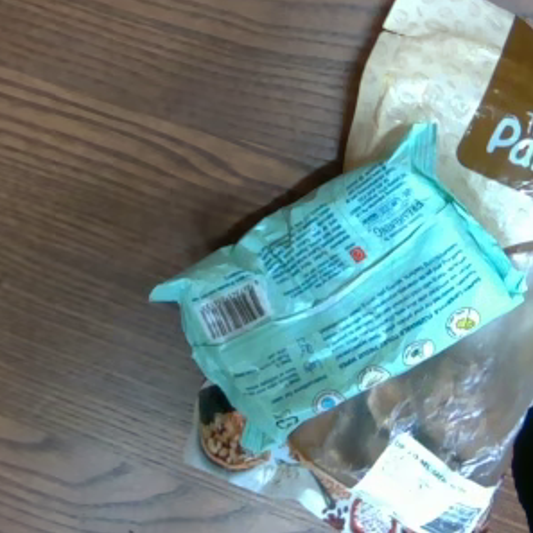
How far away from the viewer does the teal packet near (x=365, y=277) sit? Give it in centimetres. approx. 21.5 cm
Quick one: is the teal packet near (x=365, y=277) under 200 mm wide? yes
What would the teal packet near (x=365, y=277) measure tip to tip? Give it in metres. approx. 0.114 m
